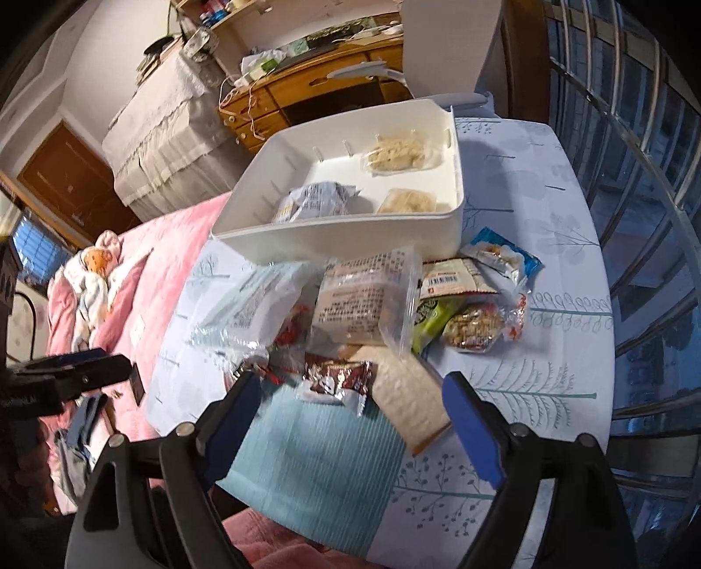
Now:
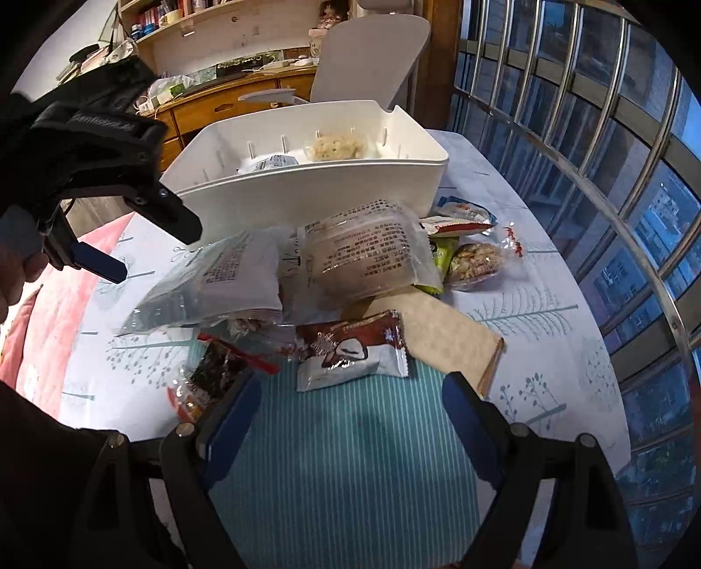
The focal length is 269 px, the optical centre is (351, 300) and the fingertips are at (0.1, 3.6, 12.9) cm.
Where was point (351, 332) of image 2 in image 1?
[331, 371]
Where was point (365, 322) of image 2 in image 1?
[343, 367]
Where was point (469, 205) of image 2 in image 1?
[504, 247]
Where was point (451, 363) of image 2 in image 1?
[401, 421]
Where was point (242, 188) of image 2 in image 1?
[275, 234]
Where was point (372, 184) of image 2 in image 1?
[386, 233]
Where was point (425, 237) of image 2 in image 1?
[416, 299]
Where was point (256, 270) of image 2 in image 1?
[264, 321]
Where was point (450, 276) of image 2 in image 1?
[440, 338]
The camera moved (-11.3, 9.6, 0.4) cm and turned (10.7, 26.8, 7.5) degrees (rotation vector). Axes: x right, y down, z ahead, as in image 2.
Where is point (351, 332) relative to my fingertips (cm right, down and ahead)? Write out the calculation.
In image 1: (331, 371)
Lens distortion: small
Corrected for the turn = (331, 371) rotated by (-10.7, -26.8, -7.5) degrees = (198, 458)
Shift in x = 198 - 351 = -153 px
Pixels from centre = 198 - 351 = -153 px
Depth = (focal length * move right - pixels from centre * move ahead) / shift = (269 * (-11.3) - (-153) * 0.4) / (-153) = (-3039.7 - (-61.2)) / (-153) = -2978.5 / (-153) = 19.5 cm
Right of the camera = (x - centre x) * depth / focal length = (351 - 351) * 19.5 / 269 = 0.0 cm
Down from the camera = (y - centre y) * depth / focal length = (332 - 300) * 19.5 / 269 = 2.3 cm
Offset = (right, down, depth) - fingertips = (0.0, 2.3, 19.5) - (0.1, 3.6, 12.9) = (-0.1, -1.3, 6.6) cm
Would closing now pinch that exact spot? no
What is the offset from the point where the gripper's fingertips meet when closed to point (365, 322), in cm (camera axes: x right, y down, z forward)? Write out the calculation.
In image 1: (343, 367)
Lens distortion: small
Corrected for the turn = (343, 367) rotated by (-10.7, -26.8, -7.5) degrees = (214, 448)
Shift in x = 214 - 365 = -151 px
Pixels from centre = 214 - 351 = -137 px
Depth = (focal length * move right - pixels from centre * move ahead) / shift = (269 * (-11.3) - (-137) * 0.4) / (-151) = (-3039.7 - (-54.8)) / (-151) = -2984.9 / (-151) = 19.8 cm
Right of the camera = (x - centre x) * depth / focal length = (365 - 351) * 19.8 / 269 = 1.0 cm
Down from the camera = (y - centre y) * depth / focal length = (322 - 300) * 19.8 / 269 = 1.6 cm
Offset = (right, down, depth) - fingertips = (1.0, 1.6, 19.8) - (0.1, 3.6, 12.9) = (0.9, -2.0, 6.9) cm
Would closing now pinch that exact spot? no
